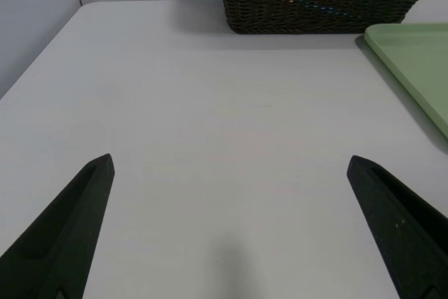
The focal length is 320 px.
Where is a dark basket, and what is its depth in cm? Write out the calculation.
Location: (261, 13)
Opposite edges: (225, 13), (406, 13)
Size in the image = 406 - 225 = 181 px
Real size ≈ 23.7 cm
Distance from the camera = focal length · real size / size in the image = 320 · 23.7 / 181 = 41.9 cm
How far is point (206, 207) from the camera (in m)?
0.226
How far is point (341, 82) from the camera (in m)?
0.344
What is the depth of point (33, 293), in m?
0.065
